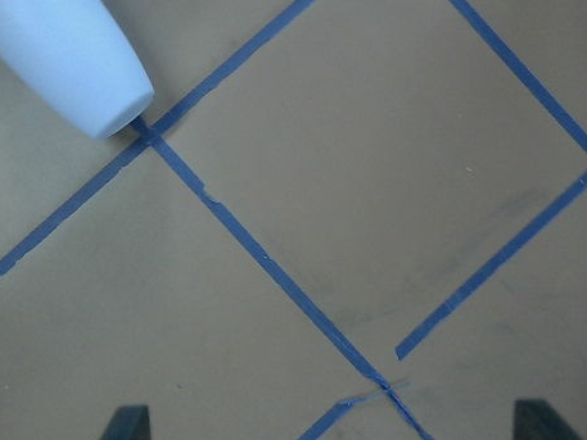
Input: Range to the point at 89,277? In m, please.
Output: Looks like 0.434 meters.
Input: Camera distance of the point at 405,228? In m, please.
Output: I'd say 0.446 meters.
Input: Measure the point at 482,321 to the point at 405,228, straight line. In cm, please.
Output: My estimate is 9.0 centimeters.
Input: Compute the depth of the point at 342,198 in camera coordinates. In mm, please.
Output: Looks like 443 millimeters.
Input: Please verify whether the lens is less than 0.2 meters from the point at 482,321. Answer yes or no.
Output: No
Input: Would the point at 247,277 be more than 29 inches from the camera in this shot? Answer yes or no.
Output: No
